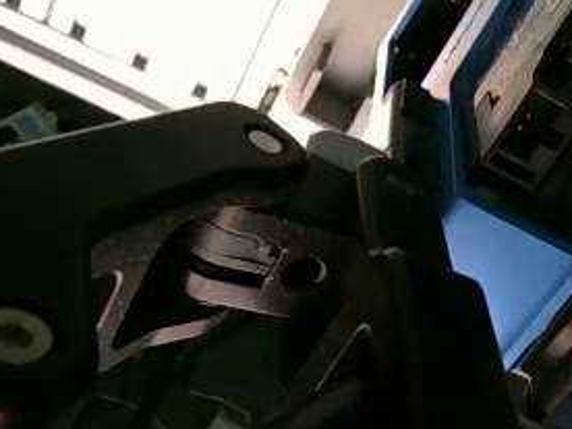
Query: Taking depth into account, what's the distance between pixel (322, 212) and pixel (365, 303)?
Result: 2.1 centimetres
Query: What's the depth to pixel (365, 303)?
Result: 9.7 centimetres
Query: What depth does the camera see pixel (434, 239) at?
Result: 11.0 centimetres
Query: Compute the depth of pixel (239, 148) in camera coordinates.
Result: 10.9 centimetres
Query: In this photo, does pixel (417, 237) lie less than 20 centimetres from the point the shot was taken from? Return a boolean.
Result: true
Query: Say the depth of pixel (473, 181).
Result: 13.6 centimetres
